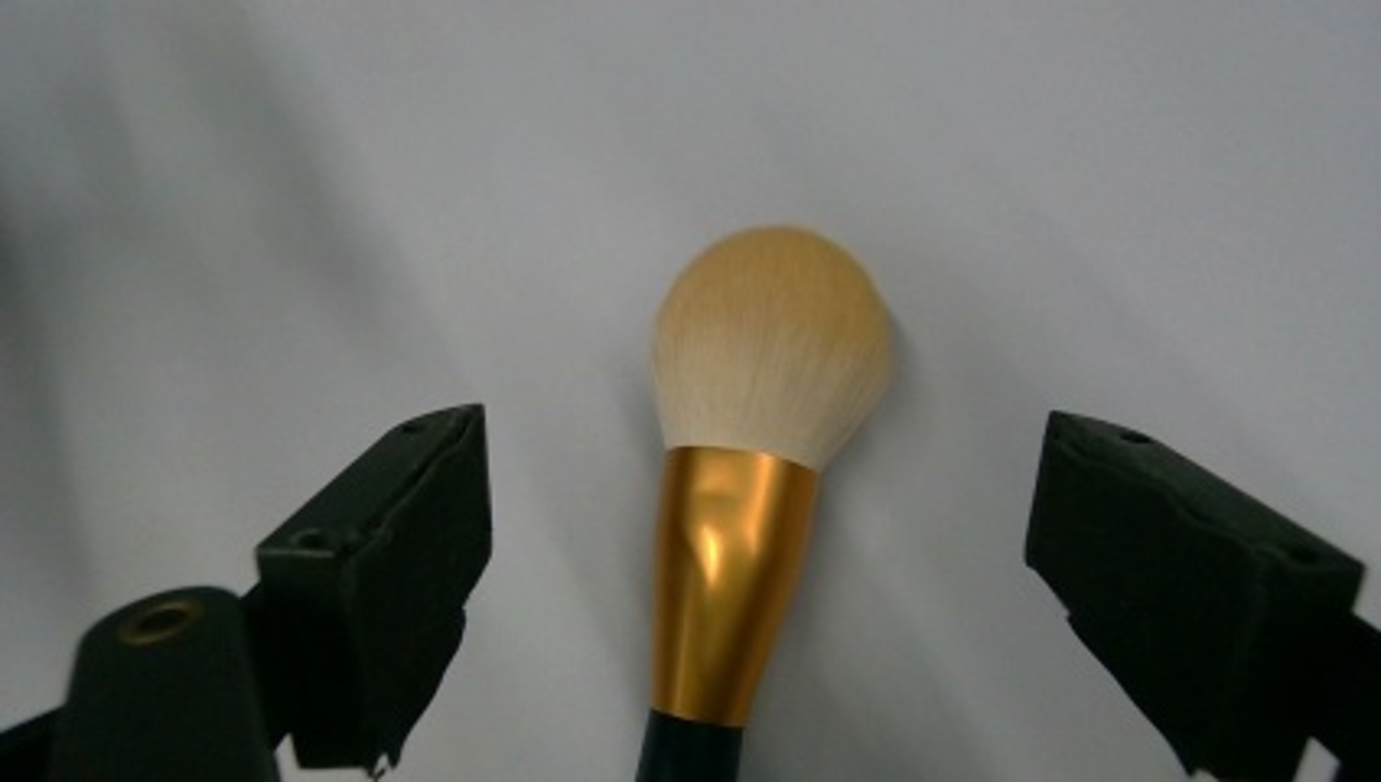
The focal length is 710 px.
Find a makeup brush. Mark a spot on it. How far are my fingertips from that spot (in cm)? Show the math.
Where the fingertips would meet: at (745, 431), depth ≈ 11.2 cm
Makeup brush: at (770, 347), depth ≈ 12.9 cm
Forward = object depth − fingertip depth = 12.9 − 11.2 = 1.7 cm
Right of the fingertips ≈ 0.6 cm
Down from the fingertips ≈ -1.4 cm
Distance = √(forward² + right² + down²) = √(1.7² + 0.6² + (-1.4)²) = 2.3 cm
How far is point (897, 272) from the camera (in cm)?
16.8
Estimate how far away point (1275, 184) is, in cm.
17.3
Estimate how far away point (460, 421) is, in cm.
8.8
